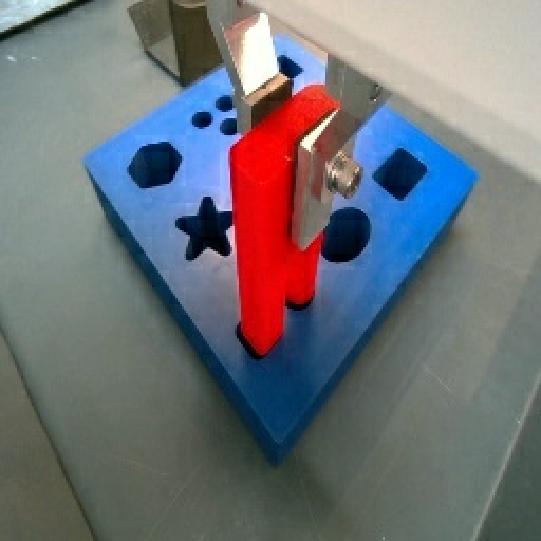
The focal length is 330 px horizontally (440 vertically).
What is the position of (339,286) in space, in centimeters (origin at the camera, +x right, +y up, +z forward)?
(4.9, -0.7, 21.5)

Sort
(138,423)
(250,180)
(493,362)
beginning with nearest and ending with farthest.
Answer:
(250,180) < (138,423) < (493,362)

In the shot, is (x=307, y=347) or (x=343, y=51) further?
(x=307, y=347)

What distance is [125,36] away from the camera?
0.446m

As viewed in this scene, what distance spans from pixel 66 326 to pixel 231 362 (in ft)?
0.489

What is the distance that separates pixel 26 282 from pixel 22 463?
4.95 inches

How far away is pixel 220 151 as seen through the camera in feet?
0.890

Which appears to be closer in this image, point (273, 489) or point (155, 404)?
point (273, 489)

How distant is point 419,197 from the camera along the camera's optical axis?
9.90 inches

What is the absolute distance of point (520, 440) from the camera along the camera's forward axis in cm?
22.0

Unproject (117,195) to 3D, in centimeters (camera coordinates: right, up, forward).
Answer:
(-11.1, 4.4, 24.9)

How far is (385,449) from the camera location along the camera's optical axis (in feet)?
0.716

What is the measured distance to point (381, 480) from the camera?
20.9cm

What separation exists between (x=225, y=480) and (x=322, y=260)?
0.124 metres

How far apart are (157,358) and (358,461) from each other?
0.493ft

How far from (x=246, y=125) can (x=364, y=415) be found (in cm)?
17.0

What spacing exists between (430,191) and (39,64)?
468 mm

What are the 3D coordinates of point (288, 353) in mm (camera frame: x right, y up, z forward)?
(14, -36, 194)

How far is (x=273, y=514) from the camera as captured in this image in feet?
0.659

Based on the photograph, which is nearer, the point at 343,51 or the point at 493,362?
the point at 343,51

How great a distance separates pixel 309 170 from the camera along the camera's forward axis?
0.368ft

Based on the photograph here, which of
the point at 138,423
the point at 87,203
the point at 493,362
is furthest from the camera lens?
the point at 87,203

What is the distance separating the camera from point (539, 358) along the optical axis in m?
0.248
